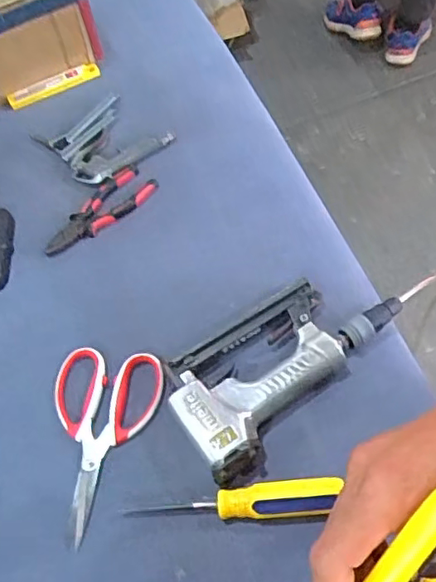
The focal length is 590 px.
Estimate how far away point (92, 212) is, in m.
0.710
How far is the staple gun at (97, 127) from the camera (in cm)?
78.0
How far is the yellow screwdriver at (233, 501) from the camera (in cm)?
52.4
